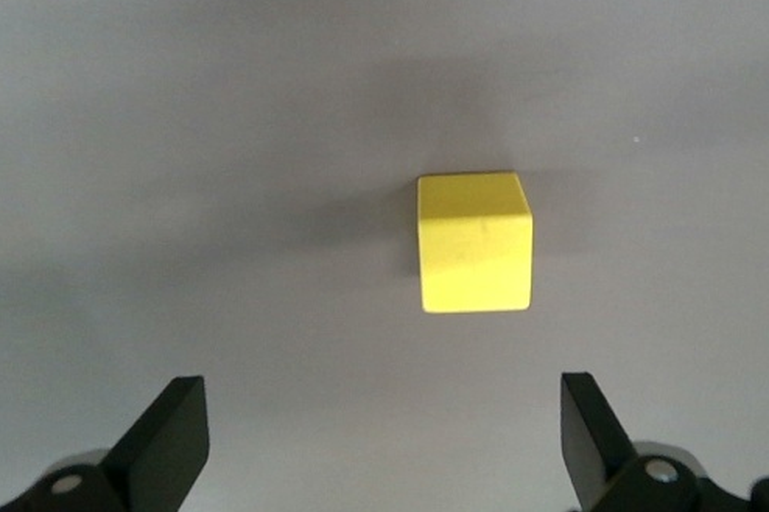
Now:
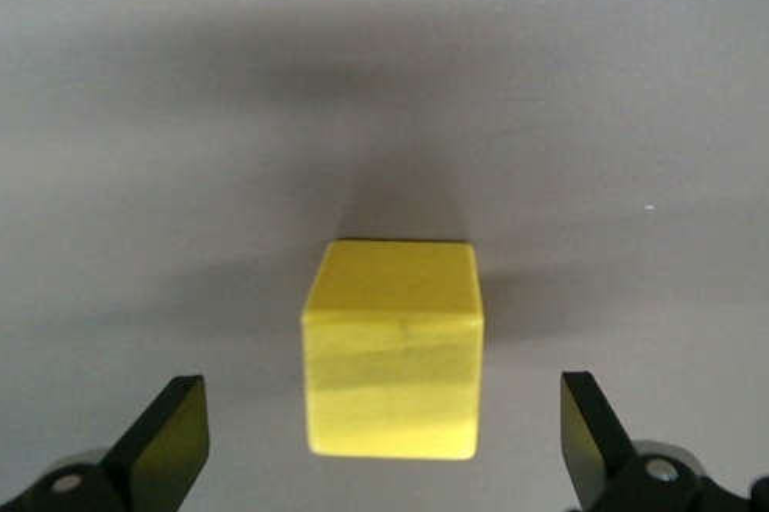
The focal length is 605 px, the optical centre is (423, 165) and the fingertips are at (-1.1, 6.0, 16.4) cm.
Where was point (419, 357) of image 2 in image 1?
[493, 244]
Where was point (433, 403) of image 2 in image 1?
[502, 273]
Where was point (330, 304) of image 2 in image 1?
[432, 215]
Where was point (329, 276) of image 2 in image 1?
[426, 199]
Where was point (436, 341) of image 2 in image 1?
[503, 233]
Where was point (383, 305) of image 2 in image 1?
[466, 214]
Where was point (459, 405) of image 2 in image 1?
[519, 273]
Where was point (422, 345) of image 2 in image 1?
[494, 236]
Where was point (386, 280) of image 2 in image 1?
[465, 199]
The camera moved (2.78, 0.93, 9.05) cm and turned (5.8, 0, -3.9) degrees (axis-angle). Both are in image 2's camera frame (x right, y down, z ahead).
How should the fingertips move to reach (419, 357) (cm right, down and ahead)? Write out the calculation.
Match in image 1: (493, 244)
Lens distortion: small
With the camera's turn undone = (493, 244) rotated by (-5.8, 0, 3.9) degrees = (487, 312)
Disparity in x = 487 - 419 = 68 px
Pixels from centre = 487 - 423 = 64 px
Depth = (focal length * move right - pixels from centre * move ahead) / disparity = (605 * 2.78 - 64 * 9.05) / 68 = (1681.9 - 579.2) / 68 = 1102.7 / 68 = 16.2 cm
Right of the camera = (x - centre x) * depth / focal length = (419 - 423) * 16.2 / 605 = -0.1 cm
Down from the camera = (y - centre y) * depth / focal length = (357 - 165) * 16.2 / 605 = 5.1 cm
Offset = (right, down, depth) - fingertips = (-0.1, 5.1, 16.2) - (-1.1, 6.0, 16.4) = (1.0, -0.9, -0.2) cm
Between the fingers? yes
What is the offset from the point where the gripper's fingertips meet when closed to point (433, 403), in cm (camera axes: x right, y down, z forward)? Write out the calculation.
Match in image 1: (502, 273)
Lens distortion: small
With the camera's turn undone = (502, 273) rotated by (-5.8, 0, 3.9) degrees = (494, 343)
Disparity in x = 494 - 433 = 61 px
Pixels from centre = 494 - 423 = 71 px
Depth = (focal length * move right - pixels from centre * move ahead) / disparity = (605 * 2.78 - 71 * 9.05) / 61 = (1681.9 - 642.55) / 61 = 1039.35 / 61 = 17.0 cm
Right of the camera = (x - centre x) * depth / focal length = (433 - 423) * 17.0 / 605 = 0.3 cm
Down from the camera = (y - centre y) * depth / focal length = (403 - 165) * 17.0 / 605 = 6.7 cm
Offset = (right, down, depth) - fingertips = (0.3, 6.7, 17.0) - (-1.1, 6.0, 16.4) = (1.4, 0.7, 0.6) cm
Between the fingers? maybe
